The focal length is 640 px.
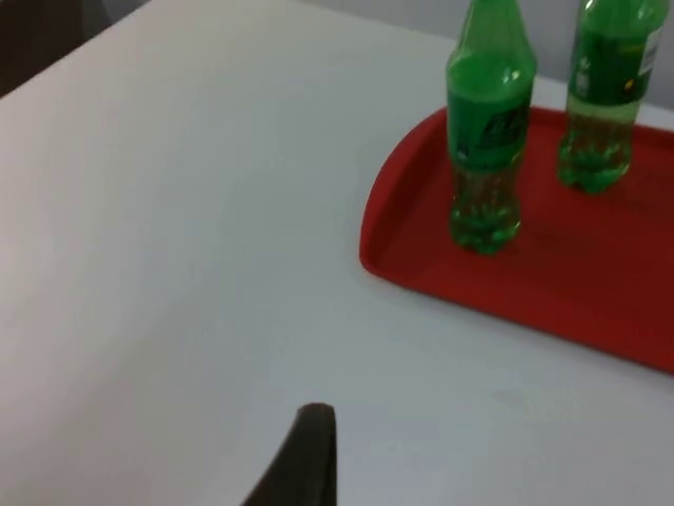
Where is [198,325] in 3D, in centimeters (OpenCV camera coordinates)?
(-11.7, 4.6, 54.9)

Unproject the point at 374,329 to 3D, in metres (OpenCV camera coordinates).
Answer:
(0.031, 0.047, 0.522)

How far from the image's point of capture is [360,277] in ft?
1.83

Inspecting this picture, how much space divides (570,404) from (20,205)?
57.8cm

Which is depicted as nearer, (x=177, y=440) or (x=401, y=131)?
(x=177, y=440)

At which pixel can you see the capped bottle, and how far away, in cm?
(487, 137), 45.7 cm

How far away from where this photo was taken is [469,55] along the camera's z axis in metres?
0.43

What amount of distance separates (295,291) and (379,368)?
0.11 meters

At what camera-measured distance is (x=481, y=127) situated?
451 millimetres

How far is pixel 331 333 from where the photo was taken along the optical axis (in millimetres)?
524

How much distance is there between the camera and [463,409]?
46.5cm

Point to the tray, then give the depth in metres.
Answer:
(591, 273), 0.524 metres

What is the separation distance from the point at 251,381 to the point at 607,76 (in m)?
0.36

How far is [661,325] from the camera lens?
48.4 cm

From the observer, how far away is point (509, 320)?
20.02 inches

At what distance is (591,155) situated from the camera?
553mm

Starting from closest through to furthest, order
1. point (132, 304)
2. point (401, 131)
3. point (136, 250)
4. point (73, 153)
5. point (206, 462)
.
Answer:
point (206, 462) < point (132, 304) < point (136, 250) < point (401, 131) < point (73, 153)

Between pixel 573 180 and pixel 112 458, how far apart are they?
44.9cm

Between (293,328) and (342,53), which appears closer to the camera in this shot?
(293,328)
